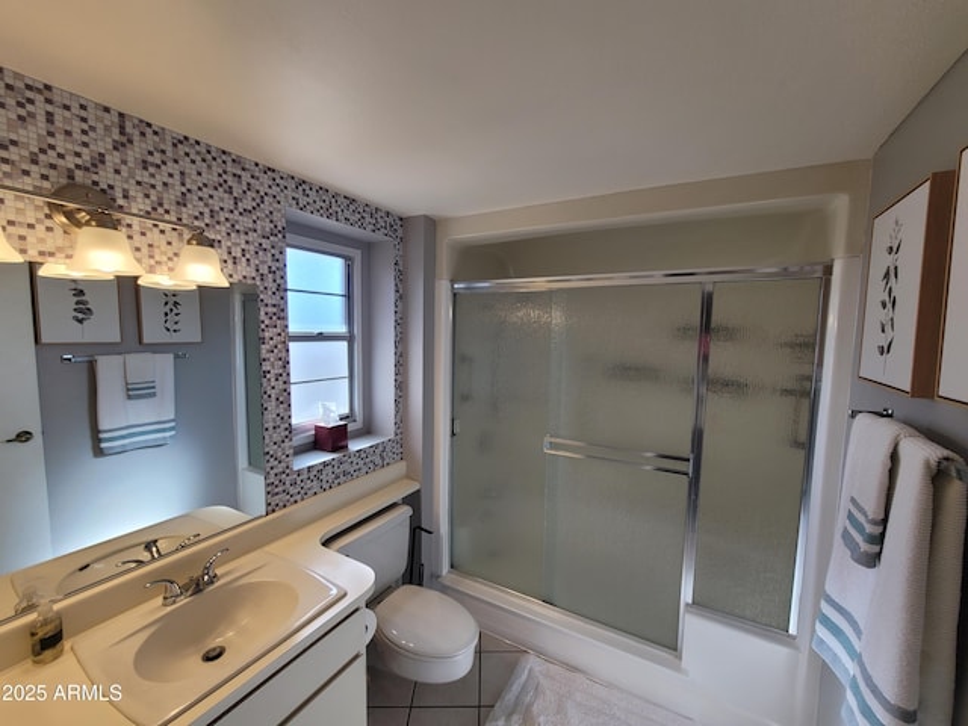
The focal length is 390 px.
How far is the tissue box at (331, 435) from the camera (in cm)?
192.1
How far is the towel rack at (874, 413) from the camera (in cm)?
110.9
